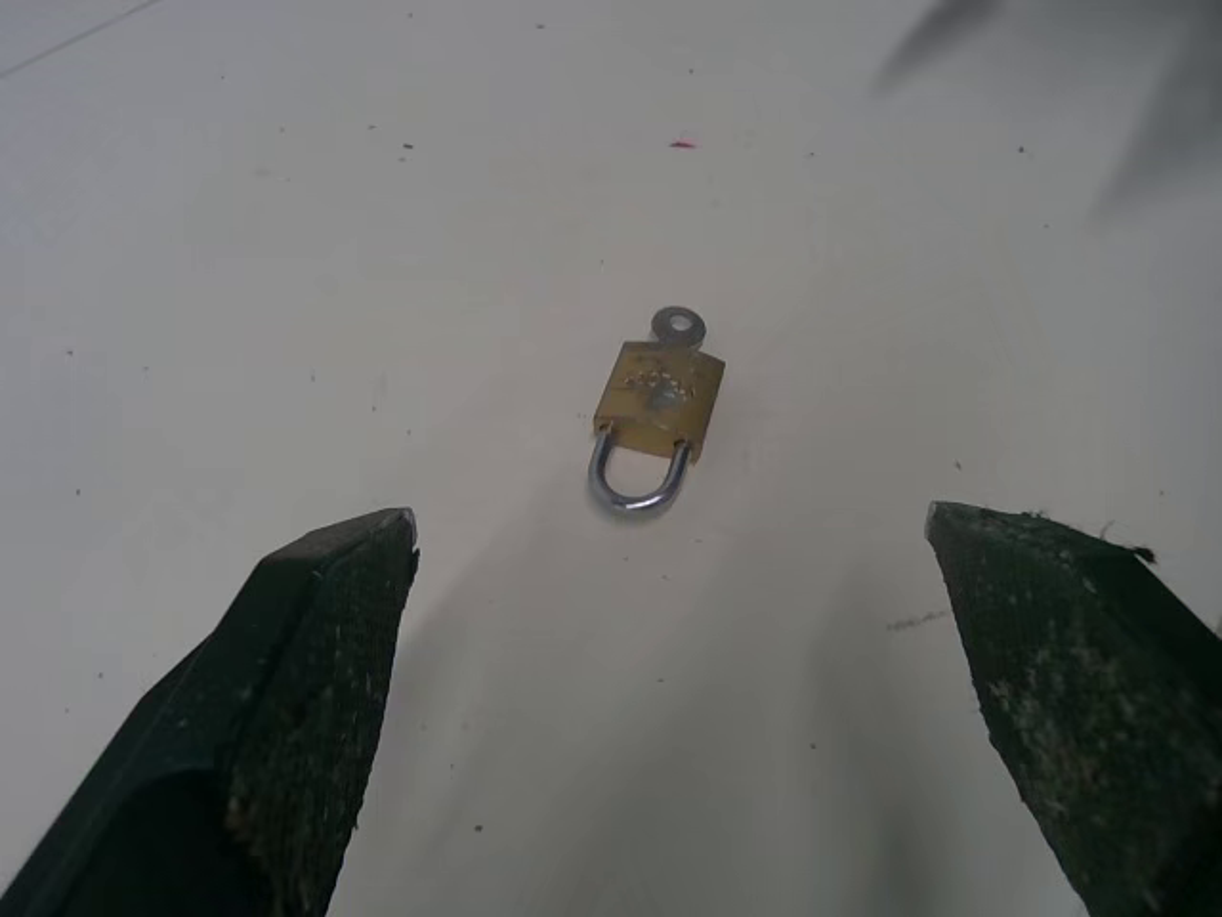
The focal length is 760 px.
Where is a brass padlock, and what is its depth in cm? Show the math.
Pixel: (655, 409)
Edges: (602, 396), (706, 425)
Size in pixels = sqrt((706 - 602)^2 + (425 - 396)^2) = 108 px
True size ≈ 2.2 cm
Distance = focal length * true size / size in pixels = 760 * 2.2 / 108 = 15.5 cm
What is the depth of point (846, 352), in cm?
16.7
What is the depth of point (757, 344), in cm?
17.0
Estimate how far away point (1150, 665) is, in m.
0.063
